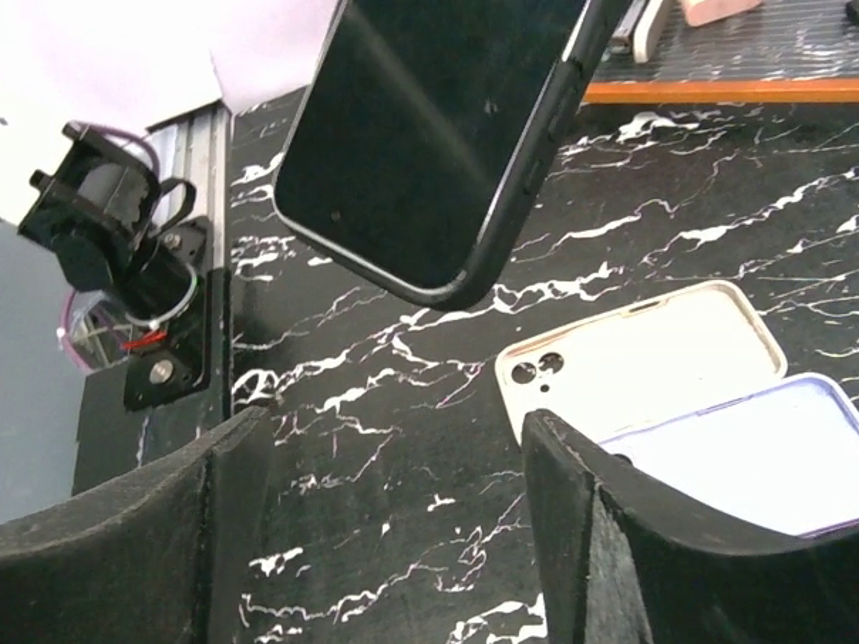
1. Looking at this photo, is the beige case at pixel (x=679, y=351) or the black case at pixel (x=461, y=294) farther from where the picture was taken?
The beige case.
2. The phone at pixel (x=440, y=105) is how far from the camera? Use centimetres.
Around 14.1 cm.
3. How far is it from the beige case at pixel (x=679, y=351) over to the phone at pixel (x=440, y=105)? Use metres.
Around 0.266 m.
